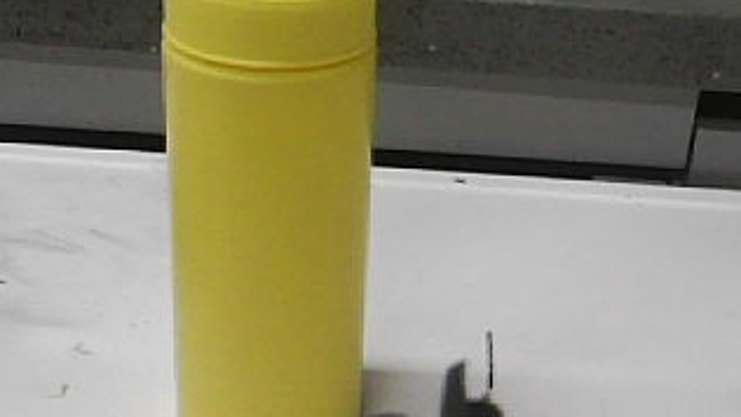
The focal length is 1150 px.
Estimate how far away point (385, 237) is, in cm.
53.2
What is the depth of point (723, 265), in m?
0.525
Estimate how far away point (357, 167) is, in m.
0.348
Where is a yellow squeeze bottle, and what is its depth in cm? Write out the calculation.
Location: (268, 33)
Edges: (166, 87), (371, 112)
Span in pixels = √((371 − 166)² + (112 − 87)²) = 207 px
Real span ≈ 6.0 cm
Distance = focal length × real span ÷ span in pixels = 1150 × 6.0 ÷ 207 = 33.3 cm
